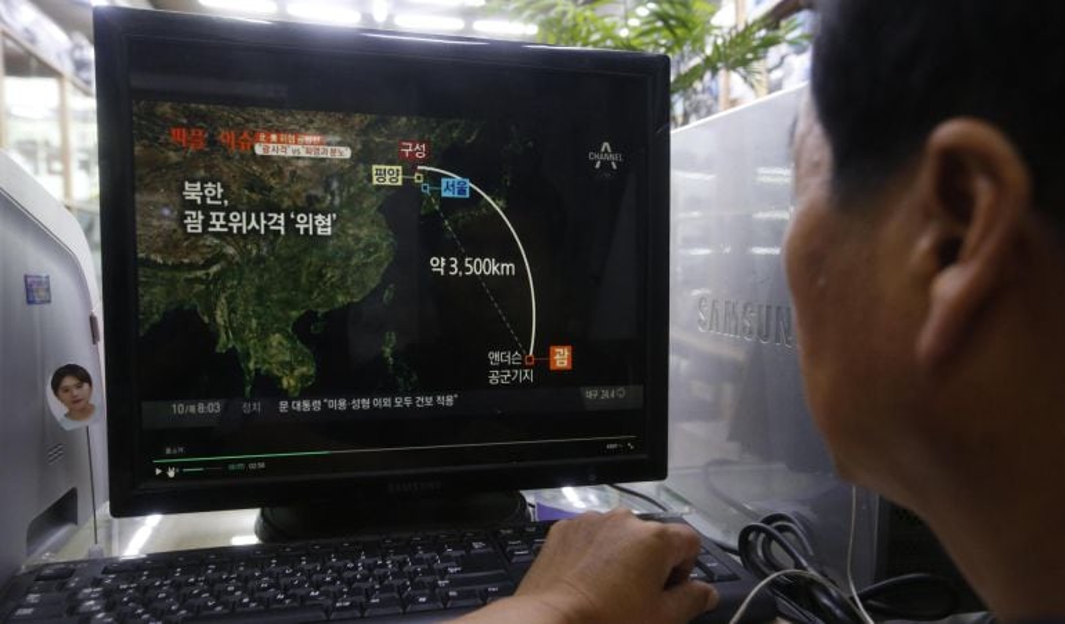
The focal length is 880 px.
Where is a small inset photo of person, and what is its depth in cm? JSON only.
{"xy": [72, 396], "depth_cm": 56.8}
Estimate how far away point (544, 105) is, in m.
0.60
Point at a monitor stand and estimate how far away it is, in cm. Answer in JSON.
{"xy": [390, 516], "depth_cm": 61.1}
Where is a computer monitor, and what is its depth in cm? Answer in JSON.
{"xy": [378, 264], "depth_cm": 57.8}
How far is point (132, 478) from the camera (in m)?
0.54
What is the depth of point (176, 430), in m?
0.55
